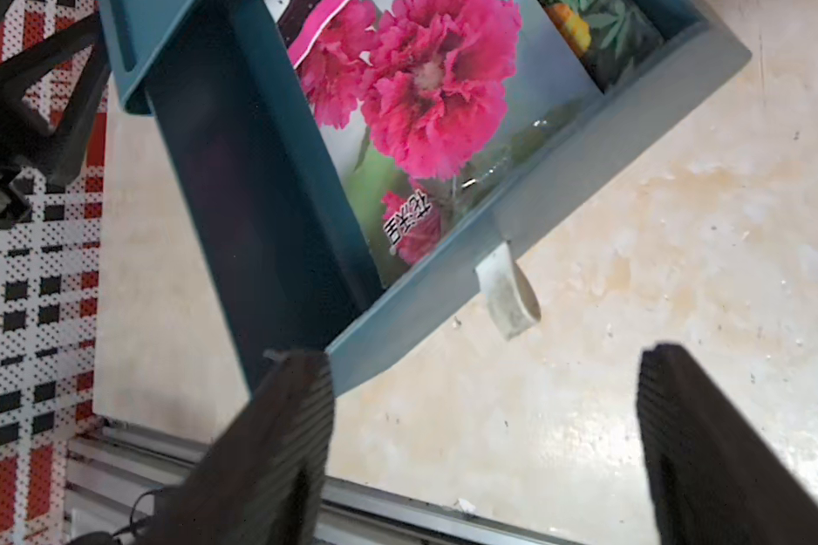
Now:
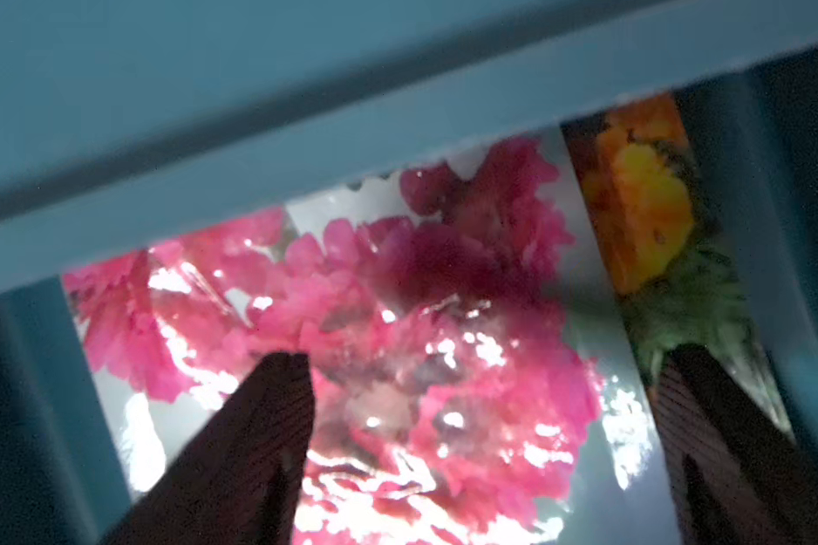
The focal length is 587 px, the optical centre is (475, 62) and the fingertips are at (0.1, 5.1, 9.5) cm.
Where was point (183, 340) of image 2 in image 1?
[347, 87]
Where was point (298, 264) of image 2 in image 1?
[384, 26]
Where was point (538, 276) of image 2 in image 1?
out of view
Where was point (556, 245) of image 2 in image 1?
out of view
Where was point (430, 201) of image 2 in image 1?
out of view
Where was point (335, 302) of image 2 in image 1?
[401, 35]
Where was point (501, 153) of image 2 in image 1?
out of view
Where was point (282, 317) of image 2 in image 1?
[382, 54]
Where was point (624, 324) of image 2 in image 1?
out of view
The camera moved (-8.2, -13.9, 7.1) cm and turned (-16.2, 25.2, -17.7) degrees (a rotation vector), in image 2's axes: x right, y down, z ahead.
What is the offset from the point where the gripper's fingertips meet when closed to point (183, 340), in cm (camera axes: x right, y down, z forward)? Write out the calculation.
Same point in image 1: (347, 87)
Lens distortion: small
With the camera's turn undone = (347, 87) rotated by (16.2, -25.2, 17.7) degrees = (42, -197)
Parallax in y = -197 - 340 = -537 px
Pixels from centre = -197 - 62 = -259 px
Depth = (focal length * move down - pixels from centre * move ahead) / parallax = (587 * (-13.9) - (-259) * 7.1) / (-537) = (-8159.3 - (-1838.9)) / (-537) = -6320.4 / (-537) = 11.8 cm
Right of the camera: about -5.9 cm
Down from the camera: about 5.2 cm
From the fingertips = (right, down, depth) - fingertips = (-5.9, 5.2, 11.8) - (0.1, 5.1, 9.5) = (-6.0, 0.1, 2.3) cm
Between the fingers? no
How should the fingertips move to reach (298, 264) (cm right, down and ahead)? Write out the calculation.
Same point in image 1: (384, 26)
Lens distortion: small
With the camera's turn undone = (384, 26) rotated by (16.2, -25.2, 17.7) degrees = (114, -255)
Parallax in y = -255 - 264 = -519 px
Pixels from centre = -255 - 62 = -317 px
Depth = (focal length * move down - pixels from centre * move ahead) / parallax = (587 * (-13.9) - (-317) * 7.1) / (-519) = (-8159.3 - (-2250.7)) / (-519) = -5908.6 / (-519) = 11.4 cm
Right of the camera: about -3.4 cm
Down from the camera: about 3.7 cm
From the fingertips = (right, down, depth) - fingertips = (-3.4, 3.7, 11.4) - (0.1, 5.1, 9.5) = (-3.5, -1.4, 1.9) cm
Between the fingers? no
